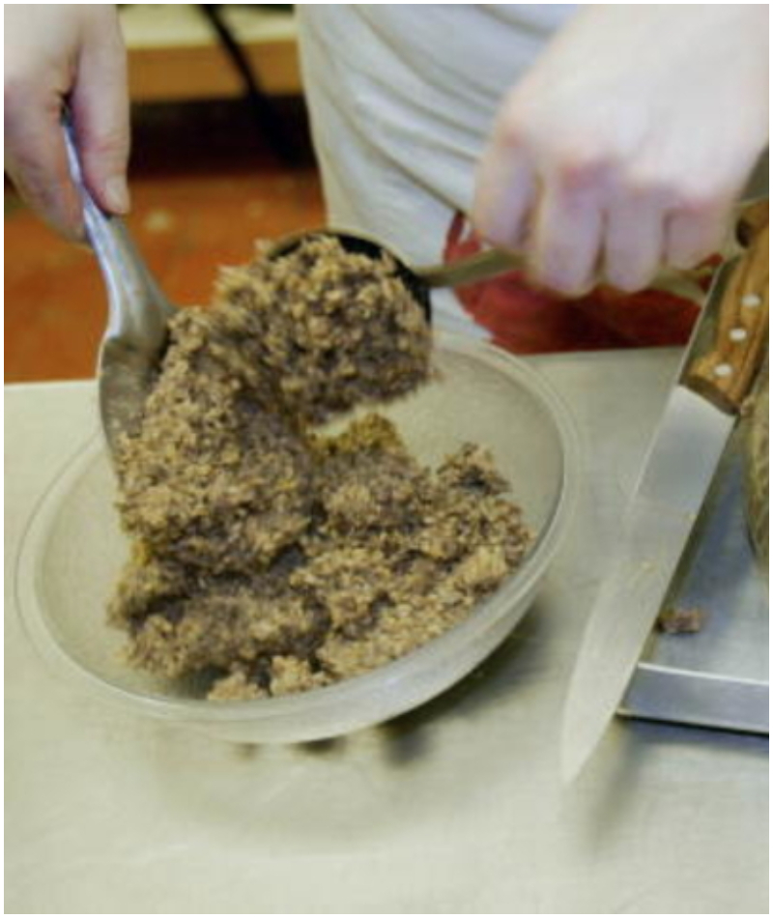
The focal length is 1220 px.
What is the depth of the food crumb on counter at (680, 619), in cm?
63.1
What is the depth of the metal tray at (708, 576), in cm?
62.8
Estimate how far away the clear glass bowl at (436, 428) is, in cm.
65.8
